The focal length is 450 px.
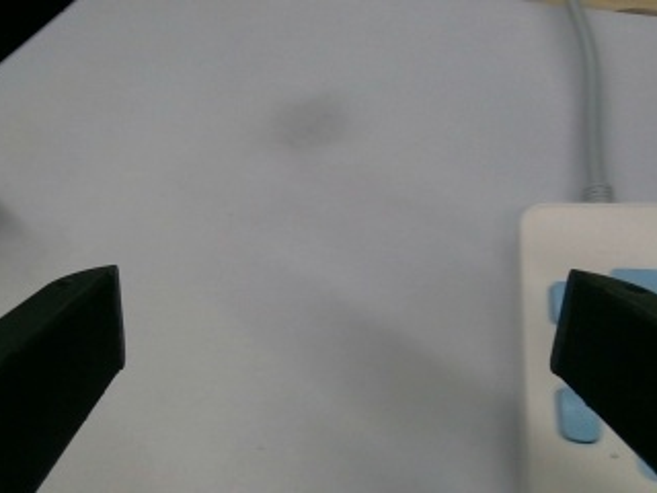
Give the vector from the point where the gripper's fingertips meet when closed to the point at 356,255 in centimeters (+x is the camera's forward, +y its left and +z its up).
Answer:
(13.2, -1.5, 0.1)

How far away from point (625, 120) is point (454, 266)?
0.125 meters

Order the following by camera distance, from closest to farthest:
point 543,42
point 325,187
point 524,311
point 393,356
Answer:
point 524,311, point 393,356, point 325,187, point 543,42

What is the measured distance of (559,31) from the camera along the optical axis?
0.296 meters

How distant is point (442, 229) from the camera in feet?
0.790

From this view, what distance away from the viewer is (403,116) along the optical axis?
289 mm

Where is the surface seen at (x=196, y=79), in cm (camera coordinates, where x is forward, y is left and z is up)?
(36.6, 11.2, 14.1)

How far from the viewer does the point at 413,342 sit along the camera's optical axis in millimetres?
214

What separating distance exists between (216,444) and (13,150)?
1.113 feet

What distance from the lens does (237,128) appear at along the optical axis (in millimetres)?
322

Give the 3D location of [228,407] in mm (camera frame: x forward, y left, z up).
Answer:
(217, 49, -80)

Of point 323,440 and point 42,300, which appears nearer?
point 42,300

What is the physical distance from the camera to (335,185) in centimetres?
27.3

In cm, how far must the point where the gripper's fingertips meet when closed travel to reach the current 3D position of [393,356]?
11.4

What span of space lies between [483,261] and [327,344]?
0.087 meters

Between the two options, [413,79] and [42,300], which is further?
[413,79]

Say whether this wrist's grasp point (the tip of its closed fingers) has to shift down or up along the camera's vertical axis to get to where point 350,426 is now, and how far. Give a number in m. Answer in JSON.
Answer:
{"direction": "down", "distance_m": 0.074}

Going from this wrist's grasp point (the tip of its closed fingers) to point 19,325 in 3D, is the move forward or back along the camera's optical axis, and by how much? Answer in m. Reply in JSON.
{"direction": "back", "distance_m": 0.048}

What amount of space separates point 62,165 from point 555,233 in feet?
1.164

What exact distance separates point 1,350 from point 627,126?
0.949 ft

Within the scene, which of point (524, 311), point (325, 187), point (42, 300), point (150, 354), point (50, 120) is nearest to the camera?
point (42, 300)

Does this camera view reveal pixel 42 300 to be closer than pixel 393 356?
Yes

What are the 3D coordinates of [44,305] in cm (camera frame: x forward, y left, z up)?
(7.1, 4.8, -1.0)

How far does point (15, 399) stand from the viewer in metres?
0.058

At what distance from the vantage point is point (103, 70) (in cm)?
41.0

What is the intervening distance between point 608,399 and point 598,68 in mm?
248

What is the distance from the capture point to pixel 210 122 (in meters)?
0.333
